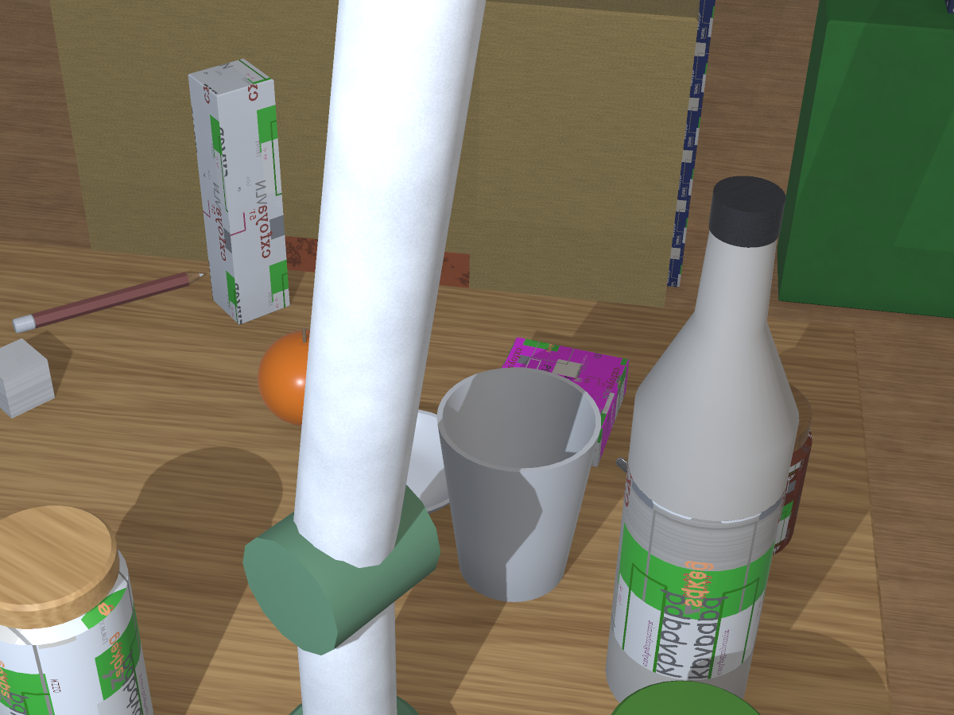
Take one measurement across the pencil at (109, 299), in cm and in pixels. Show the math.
True size ≈ 14.1 cm
Edges: (13, 326), (203, 274)
Size in pixels = √((203 − 13)² + (326 − 274)²) = 197 px
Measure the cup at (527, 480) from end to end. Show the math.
True size ≈ 13.0 cm
Edges: (511, 368), (545, 593)
Size in pixels = √((545 − 511)² + (593 − 368)²) = 228 px
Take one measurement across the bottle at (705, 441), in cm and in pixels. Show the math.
True size ≈ 7.3 cm
Edges: (631, 433), (792, 451)
Size in pixels = √((792 − 631)² + (451 − 433)²) = 162 px
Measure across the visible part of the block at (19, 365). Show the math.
True size ≈ 4.6 cm
Edges: (15, 341), (28, 409)
Size in pixels = √((28 − 15)² + (409 − 341)²) = 69 px
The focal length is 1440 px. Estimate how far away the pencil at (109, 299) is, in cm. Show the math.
Distance = focal length × true size ÷ size in pixels = 1440 × 14.1 ÷ 197 = 103.1 cm
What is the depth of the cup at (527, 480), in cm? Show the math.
Distance = focal length × true size ÷ size in pixels = 1440 × 13.0 ÷ 228 = 82.1 cm
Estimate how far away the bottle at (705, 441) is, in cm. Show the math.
Distance = focal length × true size ÷ size in pixels = 1440 × 7.3 ÷ 162 = 64.9 cm
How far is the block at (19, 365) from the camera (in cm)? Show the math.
Distance = focal length × true size ÷ size in pixels = 1440 × 4.6 ÷ 69 = 96.0 cm
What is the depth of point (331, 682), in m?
0.642
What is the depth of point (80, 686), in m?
0.645
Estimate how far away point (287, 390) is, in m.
0.907
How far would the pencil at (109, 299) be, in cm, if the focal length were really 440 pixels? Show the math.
Distance = focal length × true size ÷ size in pixels = 440 × 14.1 ÷ 197 = 31.5 cm
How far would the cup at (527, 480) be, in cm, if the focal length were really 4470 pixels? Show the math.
Distance = focal length × true size ÷ size in pixels = 4470 × 13.0 ÷ 228 = 254.9 cm
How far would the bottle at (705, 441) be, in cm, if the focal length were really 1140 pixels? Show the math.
Distance = focal length × true size ÷ size in pixels = 1140 × 7.3 ÷ 162 = 51.4 cm
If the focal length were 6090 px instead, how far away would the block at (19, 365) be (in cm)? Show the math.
Distance = focal length × true size ÷ size in pixels = 6090 × 4.6 ÷ 69 = 406.0 cm
